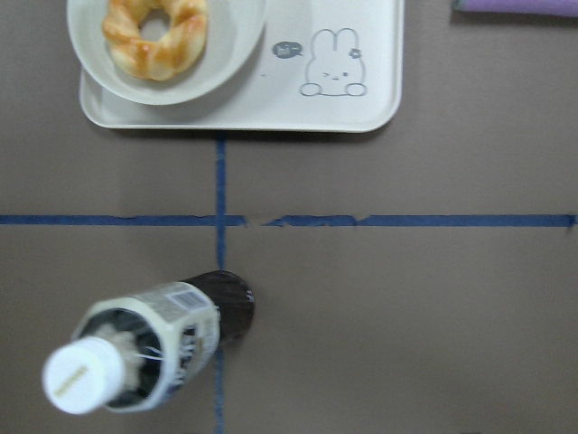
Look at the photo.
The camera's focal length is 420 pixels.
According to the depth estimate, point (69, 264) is 42.2cm from the camera.
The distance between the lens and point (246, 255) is 39.3cm.
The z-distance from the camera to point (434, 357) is 36.2cm.
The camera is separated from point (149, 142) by 41.4cm.
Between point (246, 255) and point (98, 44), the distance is 25.5cm.
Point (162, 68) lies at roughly 38.4cm from the camera.
